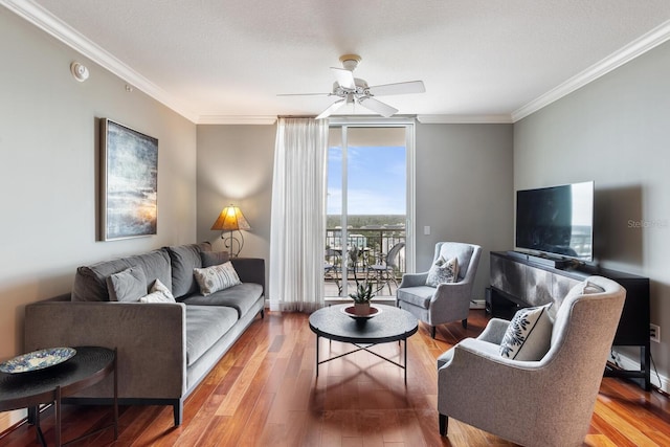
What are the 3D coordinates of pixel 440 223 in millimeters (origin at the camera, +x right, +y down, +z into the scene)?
(1469, 0, 4668)

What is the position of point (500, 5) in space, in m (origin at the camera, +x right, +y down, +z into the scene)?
(1.07, -1.40, 2.15)

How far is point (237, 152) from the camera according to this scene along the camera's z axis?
15.3ft

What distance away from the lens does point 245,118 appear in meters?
4.60

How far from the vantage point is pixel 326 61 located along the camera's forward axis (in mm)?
2920

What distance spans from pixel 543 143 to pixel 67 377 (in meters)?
4.75

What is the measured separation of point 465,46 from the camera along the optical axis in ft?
8.77

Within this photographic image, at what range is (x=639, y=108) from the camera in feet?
8.77

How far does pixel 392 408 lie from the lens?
228 cm

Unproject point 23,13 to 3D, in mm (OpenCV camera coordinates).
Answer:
(-1981, -1338, 2127)

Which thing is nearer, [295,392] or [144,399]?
[144,399]

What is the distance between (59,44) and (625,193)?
4566 mm

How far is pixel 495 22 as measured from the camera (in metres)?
2.34

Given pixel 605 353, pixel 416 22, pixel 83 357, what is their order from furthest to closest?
pixel 416 22 > pixel 83 357 > pixel 605 353

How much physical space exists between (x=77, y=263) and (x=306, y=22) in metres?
2.50

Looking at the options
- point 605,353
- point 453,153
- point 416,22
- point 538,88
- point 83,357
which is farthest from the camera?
point 453,153

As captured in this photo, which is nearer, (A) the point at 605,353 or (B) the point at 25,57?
(A) the point at 605,353

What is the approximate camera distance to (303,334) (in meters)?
3.69

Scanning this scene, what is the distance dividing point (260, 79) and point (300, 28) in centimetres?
102

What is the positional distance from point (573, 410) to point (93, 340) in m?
2.74

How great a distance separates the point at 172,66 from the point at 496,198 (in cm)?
420

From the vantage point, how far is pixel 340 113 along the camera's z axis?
14.8 ft

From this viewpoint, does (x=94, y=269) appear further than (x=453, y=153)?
No
